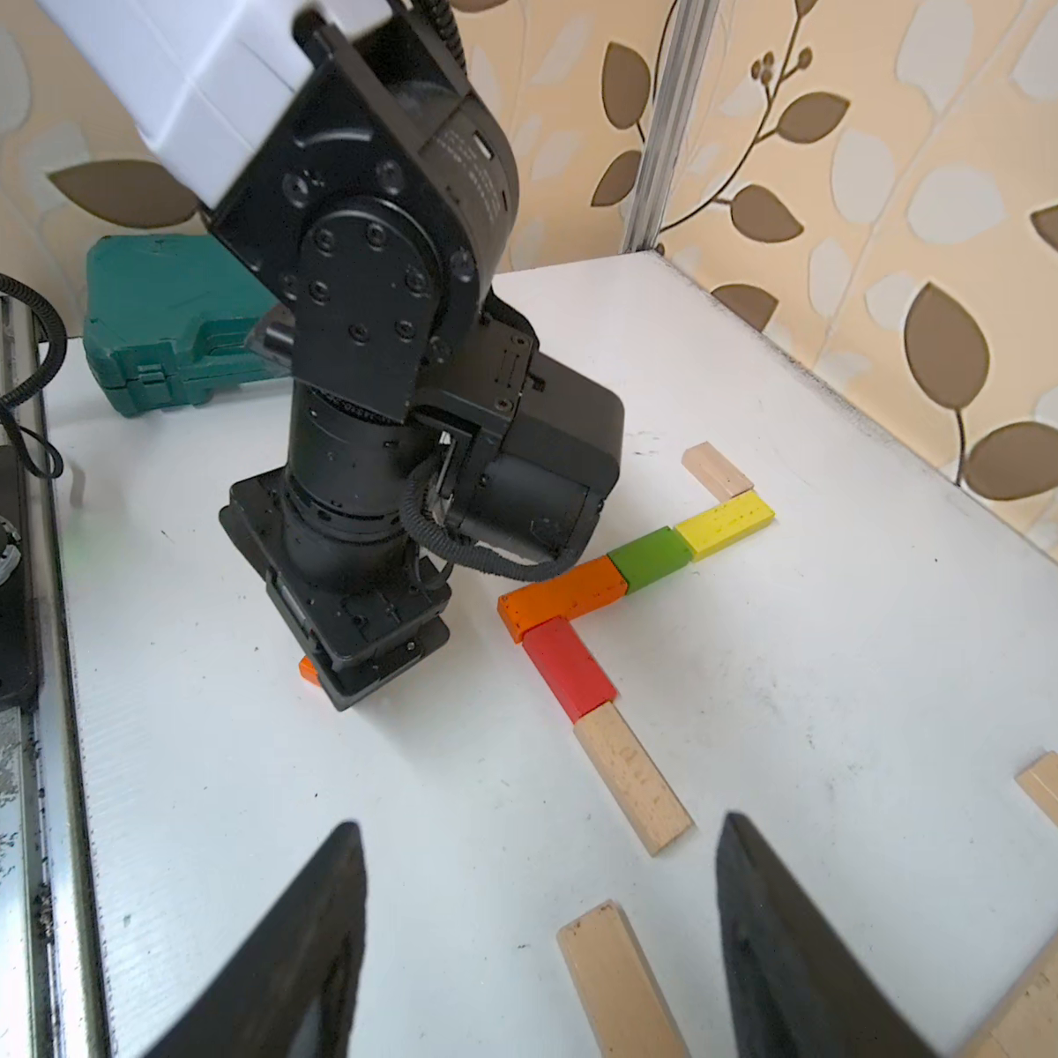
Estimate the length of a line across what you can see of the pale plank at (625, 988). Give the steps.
Actual span ≈ 3.5 cm
Opposite edges: (584, 1008), (654, 976)
Apparent span = √((654 − 584)² + (1008 − 976)²) = 77 px
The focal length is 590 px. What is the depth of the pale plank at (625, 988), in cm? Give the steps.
Depth = focal length × actual span / apparent span = 590 × 3.5 / 77 = 26.8 cm
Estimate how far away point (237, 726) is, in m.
0.33
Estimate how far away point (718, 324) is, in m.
0.71
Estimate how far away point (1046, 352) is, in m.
0.49
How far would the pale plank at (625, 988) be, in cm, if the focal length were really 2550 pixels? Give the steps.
Depth = focal length × actual span / apparent span = 2550 × 3.5 / 77 = 115.9 cm
